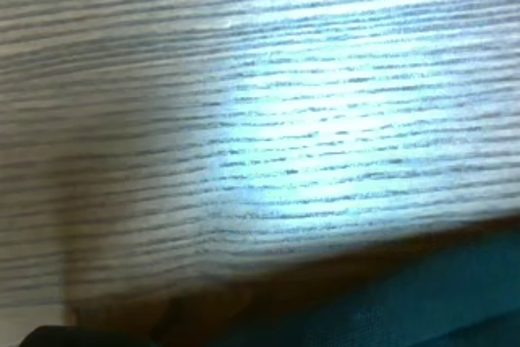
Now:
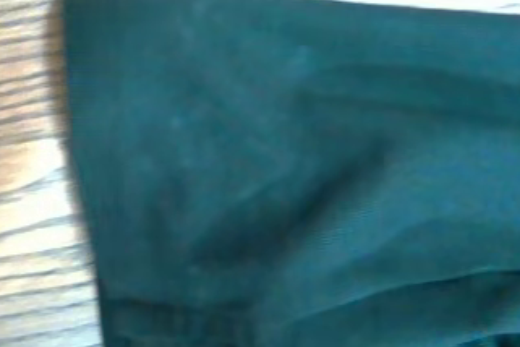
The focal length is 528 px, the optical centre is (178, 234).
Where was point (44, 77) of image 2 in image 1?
[62, 254]
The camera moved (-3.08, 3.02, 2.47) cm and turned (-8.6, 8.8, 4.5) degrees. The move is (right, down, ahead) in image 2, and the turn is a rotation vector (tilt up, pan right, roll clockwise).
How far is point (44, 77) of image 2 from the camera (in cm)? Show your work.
Match in image 1: (62, 254)
Lens distortion: small
With the camera's turn undone = (62, 254) rotated by (8.6, -8.8, -4.5) degrees = (-29, 186)
Parallax in y = 186 − 77 = 109 px
Pixels from centre = 186 − 234 = -48 px
Depth = (focal length × move down − pixels from centre × move ahead) / parallax = (528 × 3.02 − (-48) × 2.47) / 109 = (1594.56 − (-118.56)) / 109 = 1713.12 / 109 = 15.7 cm
